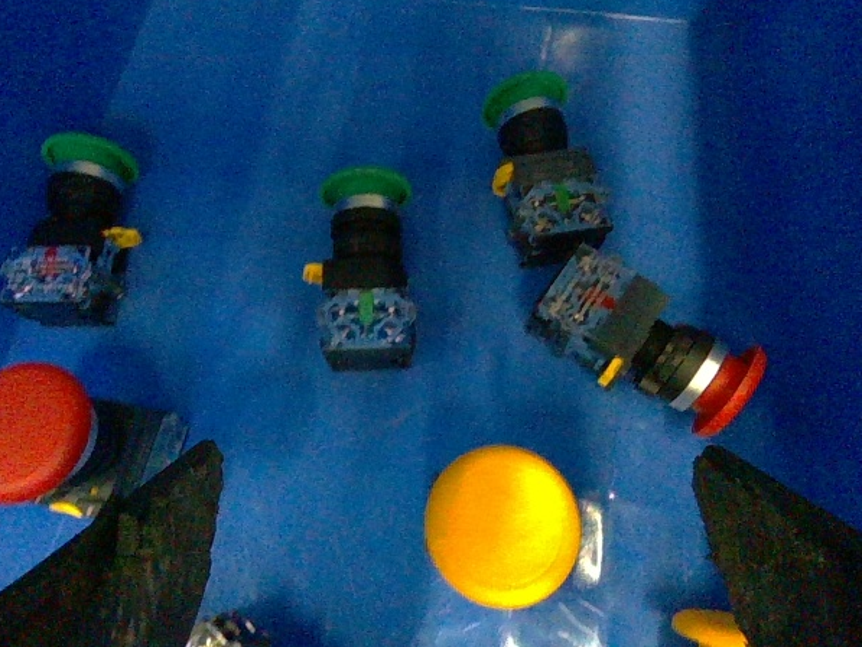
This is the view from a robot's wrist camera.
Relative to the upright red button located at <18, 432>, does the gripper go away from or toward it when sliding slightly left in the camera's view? toward
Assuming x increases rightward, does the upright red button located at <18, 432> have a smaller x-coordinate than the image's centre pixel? yes
